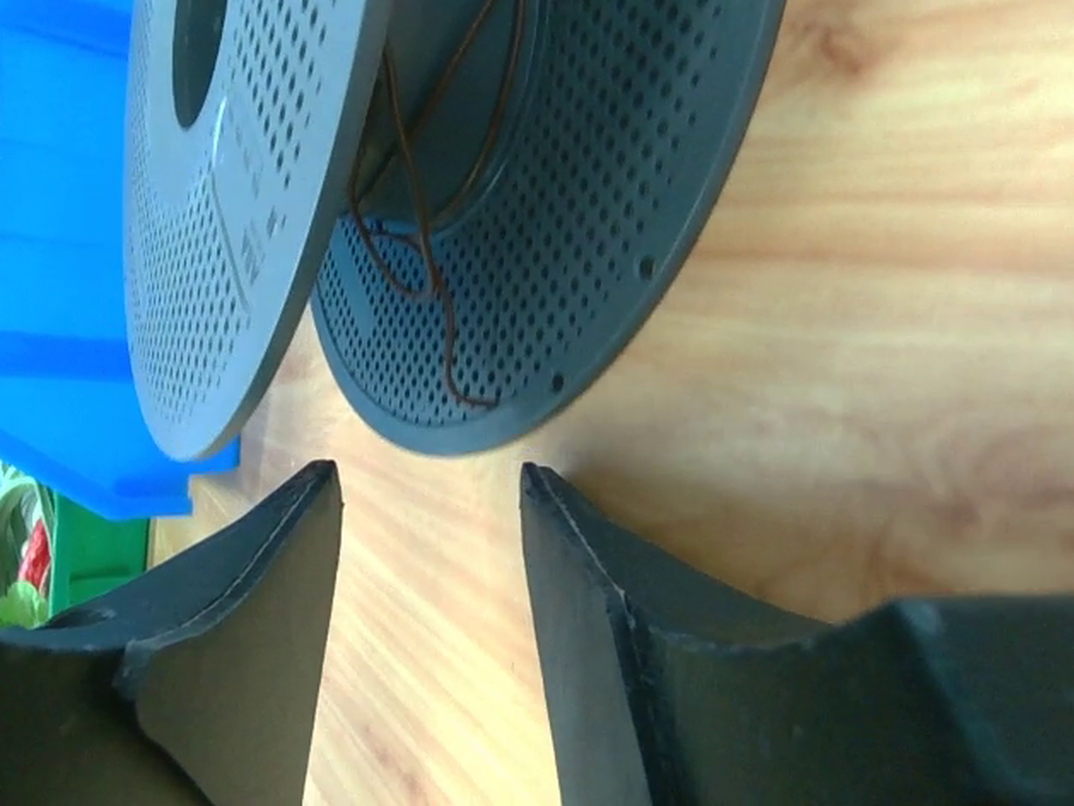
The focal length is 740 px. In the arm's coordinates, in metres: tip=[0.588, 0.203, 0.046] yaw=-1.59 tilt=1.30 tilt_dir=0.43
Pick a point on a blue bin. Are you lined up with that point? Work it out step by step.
Blue bin: at (45, 405)
Spot straight below the gripper: (509, 483)
Error right in the picture ≈ -0.195 m
Error up in the picture ≈ 0.038 m
Picture right, in the arm's axes = (cos(yaw), sin(yaw)) = (cos(-1.59), sin(-1.59)) = (-0.019, -1.000)
Picture up, in the arm's axes = (-sin(yaw), cos(yaw)) = (1.000, -0.019)
Move = error right × picture right + error up × picture up = -0.195 × (-0.019, -1.000) + 0.038 × (1.000, -0.019) = (0.042, 0.194) m
Goal = tip + move = (0.588, 0.203) + (0.042, 0.194) = (0.630, 0.397) m
Length of the move = √(0.042² + 0.194²) = 0.198 m
Lined up (within 0.02 m)? 0.198 ≥ 0.02, so no
